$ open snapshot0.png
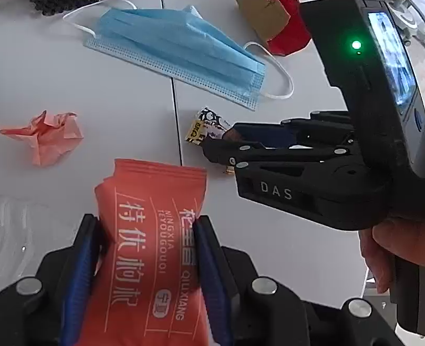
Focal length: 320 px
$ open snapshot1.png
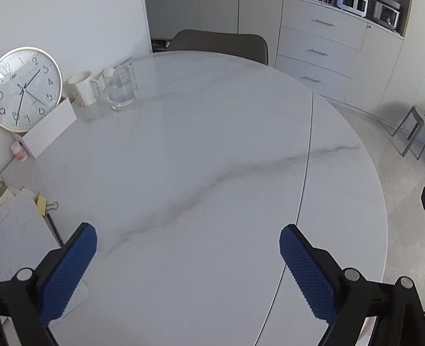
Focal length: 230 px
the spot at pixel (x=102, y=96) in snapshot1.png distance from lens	0.69 metres
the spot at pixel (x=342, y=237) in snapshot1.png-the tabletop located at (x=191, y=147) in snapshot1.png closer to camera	The spot at pixel (x=342, y=237) in snapshot1.png
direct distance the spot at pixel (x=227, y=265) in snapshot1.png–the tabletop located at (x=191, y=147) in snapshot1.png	0.29 metres
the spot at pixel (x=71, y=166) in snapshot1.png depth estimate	0.50 metres
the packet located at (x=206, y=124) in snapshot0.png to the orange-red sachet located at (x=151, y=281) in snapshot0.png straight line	0.17 metres
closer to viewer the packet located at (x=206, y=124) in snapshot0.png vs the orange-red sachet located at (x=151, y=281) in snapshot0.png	The orange-red sachet
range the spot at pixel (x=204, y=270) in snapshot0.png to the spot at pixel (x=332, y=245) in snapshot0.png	0.21 metres
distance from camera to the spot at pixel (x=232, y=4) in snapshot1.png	1.68 metres
